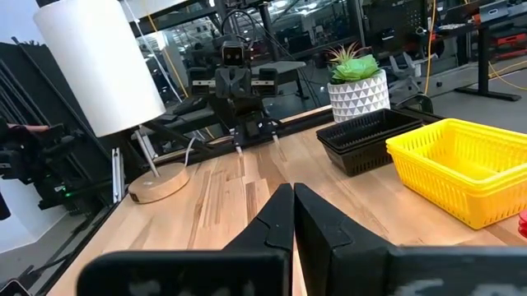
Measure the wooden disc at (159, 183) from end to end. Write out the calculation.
True span ~ 13.6 cm
Edges: (130, 194), (187, 173)
Span in the image = sqrt((187 - 130)**2 + (194 - 173)**2) = 61 px
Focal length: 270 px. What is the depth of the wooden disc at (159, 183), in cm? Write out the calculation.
Depth = focal length * true span / span in the image = 270 * 13.6 / 61 = 60.2 cm
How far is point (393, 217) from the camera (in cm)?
35.0
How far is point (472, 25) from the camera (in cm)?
248.0
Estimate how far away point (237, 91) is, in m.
0.55
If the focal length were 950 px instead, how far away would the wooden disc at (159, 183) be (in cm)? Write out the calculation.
Depth = focal length * true span / span in the image = 950 * 13.6 / 61 = 211.8 cm
